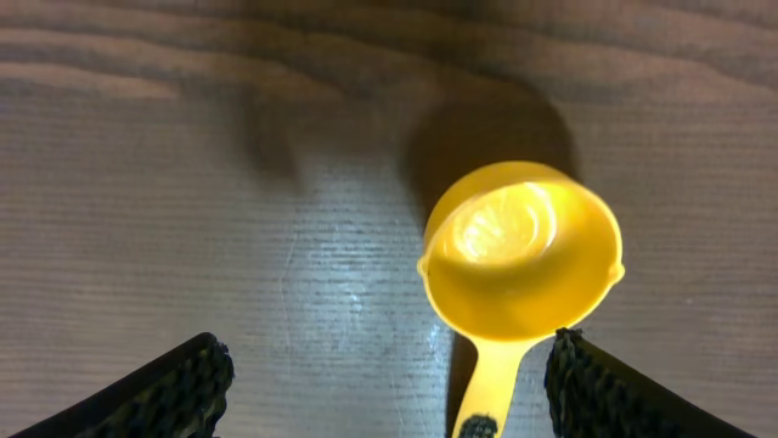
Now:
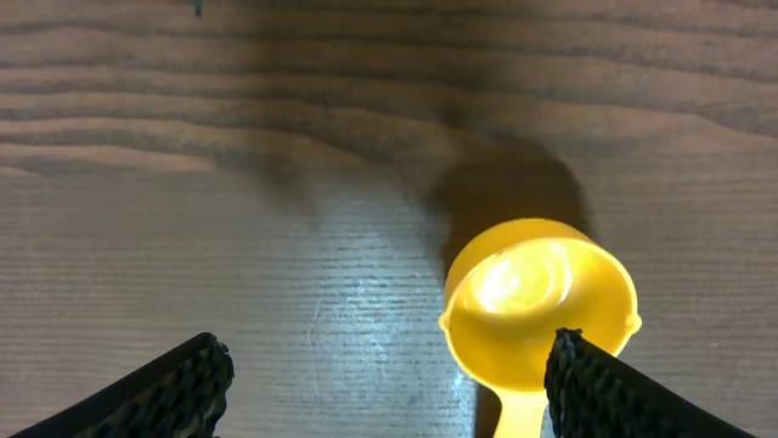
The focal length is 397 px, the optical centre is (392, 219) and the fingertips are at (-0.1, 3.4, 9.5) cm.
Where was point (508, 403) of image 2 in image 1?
[485, 352]
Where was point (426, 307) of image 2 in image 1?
[404, 255]
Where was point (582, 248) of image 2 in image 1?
[570, 194]
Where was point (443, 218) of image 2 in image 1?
[424, 160]
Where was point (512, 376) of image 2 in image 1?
[491, 327]
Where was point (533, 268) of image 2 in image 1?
[516, 215]
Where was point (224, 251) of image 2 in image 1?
[188, 190]
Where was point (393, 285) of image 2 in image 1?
[370, 231]
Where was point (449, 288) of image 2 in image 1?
[428, 235]
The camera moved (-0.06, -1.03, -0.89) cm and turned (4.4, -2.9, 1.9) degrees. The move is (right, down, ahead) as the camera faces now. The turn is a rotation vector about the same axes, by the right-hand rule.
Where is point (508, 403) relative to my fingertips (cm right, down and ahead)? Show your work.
In image 1: (485, 352)
Lens distortion: small
Corrected for the turn = (485, 352) rotated by (-4.4, 2.9, -1.9) degrees = (515, 385)
Parallax in y = 385 - 403 = -18 px
Pixels from centre = 385 - 219 = 166 px
Depth = (focal length * move down - pixels from centre * move ahead) / parallax = (397 * (-1.03) - 166 * (-0.89)) / (-18) = (-408.91 - (-147.74)) / (-18) = -261.17 / (-18) = 14.5 cm
Right of the camera = (x - centre x) * depth / focal length = (508 - 392) * 14.5 / 397 = 4.2 cm
Down from the camera = (y - centre y) * depth / focal length = (403 - 219) * 14.5 / 397 = 6.7 cm
Offset = (right, down, depth) - fingertips = (4.2, 6.7, 14.5) - (-0.1, 3.4, 9.5) = (4.3, 3.3, 5.0) cm
Would closing now pinch that exact spot? no
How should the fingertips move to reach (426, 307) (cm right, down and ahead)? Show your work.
In image 1: (404, 255)
Lens distortion: small
Corrected for the turn = (404, 255) rotated by (-4.4, 2.9, -1.9) degrees = (426, 285)
Parallax in y = 285 - 307 = -22 px
Pixels from centre = 285 - 219 = 66 px
Depth = (focal length * move down - pixels from centre * move ahead) / parallax = (397 * (-1.03) - 66 * (-0.89)) / (-22) = (-408.91 - (-58.74)) / (-22) = -350.17 / (-22) = 15.9 cm
Right of the camera = (x - centre x) * depth / focal length = (426 - 392) * 15.9 / 397 = 1.4 cm
Down from the camera = (y - centre y) * depth / focal length = (307 - 219) * 15.9 / 397 = 3.5 cm
Offset = (right, down, depth) - fingertips = (1.4, 3.5, 15.9) - (-0.1, 3.4, 9.5) = (1.5, 0.1, 6.4) cm
Would closing now pinch that exact spot? no
